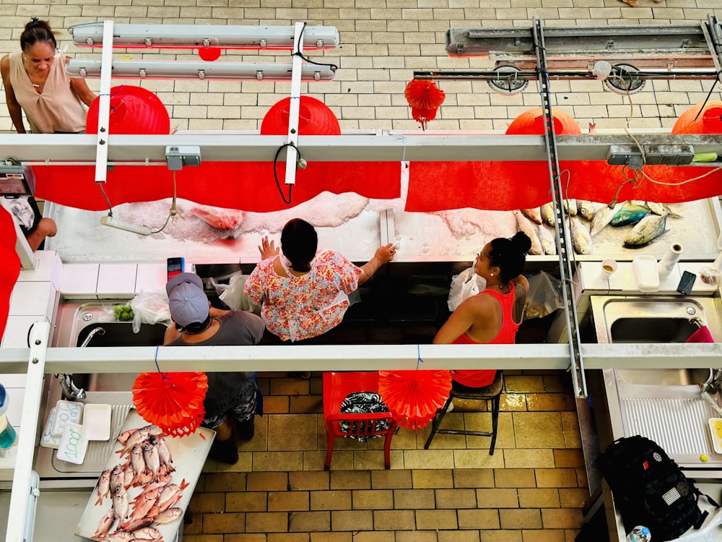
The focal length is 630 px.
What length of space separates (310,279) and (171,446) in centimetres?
132

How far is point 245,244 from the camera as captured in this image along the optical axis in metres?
4.43

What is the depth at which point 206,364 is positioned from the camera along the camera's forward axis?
249 cm

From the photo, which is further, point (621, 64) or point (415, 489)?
point (415, 489)

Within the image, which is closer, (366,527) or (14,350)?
(14,350)

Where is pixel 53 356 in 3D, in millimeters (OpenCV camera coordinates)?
(-1186, 330, 2447)

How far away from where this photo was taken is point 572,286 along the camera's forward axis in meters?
2.57

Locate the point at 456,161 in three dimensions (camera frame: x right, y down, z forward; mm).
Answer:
(529, -605, 3504)

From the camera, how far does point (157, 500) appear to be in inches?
142

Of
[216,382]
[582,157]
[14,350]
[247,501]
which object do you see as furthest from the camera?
[247,501]

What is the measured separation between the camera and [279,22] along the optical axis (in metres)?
6.74

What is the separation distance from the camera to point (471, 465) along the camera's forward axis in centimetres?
467

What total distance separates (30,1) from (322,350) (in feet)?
20.8

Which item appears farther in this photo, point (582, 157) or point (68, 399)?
point (68, 399)

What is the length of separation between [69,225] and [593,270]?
367cm

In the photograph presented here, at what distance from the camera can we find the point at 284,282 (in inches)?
143

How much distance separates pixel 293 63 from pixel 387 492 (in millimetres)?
3021

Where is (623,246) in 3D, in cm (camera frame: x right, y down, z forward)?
(187, -18, 451)

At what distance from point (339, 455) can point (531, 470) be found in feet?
4.63

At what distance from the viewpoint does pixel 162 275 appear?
14.0 ft

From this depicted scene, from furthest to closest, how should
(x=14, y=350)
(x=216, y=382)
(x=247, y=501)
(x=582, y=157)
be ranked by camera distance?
(x=247, y=501), (x=216, y=382), (x=582, y=157), (x=14, y=350)

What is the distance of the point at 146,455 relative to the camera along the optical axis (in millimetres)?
3732

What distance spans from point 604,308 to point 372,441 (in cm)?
192
